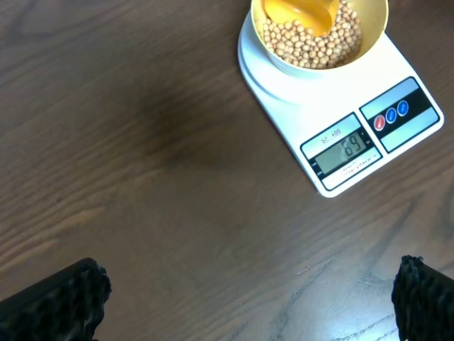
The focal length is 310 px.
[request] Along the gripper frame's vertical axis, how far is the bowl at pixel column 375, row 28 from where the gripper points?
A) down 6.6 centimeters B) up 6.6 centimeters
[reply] B
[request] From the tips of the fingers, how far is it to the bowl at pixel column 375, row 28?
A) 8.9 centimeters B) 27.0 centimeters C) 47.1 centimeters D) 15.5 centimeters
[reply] B
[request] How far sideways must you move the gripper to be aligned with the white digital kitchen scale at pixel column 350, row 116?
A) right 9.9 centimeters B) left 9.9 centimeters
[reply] A
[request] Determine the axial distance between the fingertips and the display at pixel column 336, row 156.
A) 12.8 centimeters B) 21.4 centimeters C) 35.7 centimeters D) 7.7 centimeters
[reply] B
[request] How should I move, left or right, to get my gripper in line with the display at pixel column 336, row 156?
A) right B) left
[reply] A
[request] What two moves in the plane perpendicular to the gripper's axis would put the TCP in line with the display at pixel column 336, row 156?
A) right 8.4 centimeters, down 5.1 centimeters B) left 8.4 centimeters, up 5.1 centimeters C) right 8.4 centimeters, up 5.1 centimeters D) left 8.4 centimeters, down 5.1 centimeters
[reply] A
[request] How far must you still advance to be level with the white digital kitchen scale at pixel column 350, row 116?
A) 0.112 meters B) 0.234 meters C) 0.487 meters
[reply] B
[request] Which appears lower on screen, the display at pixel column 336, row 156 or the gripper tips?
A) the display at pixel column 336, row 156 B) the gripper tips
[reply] B
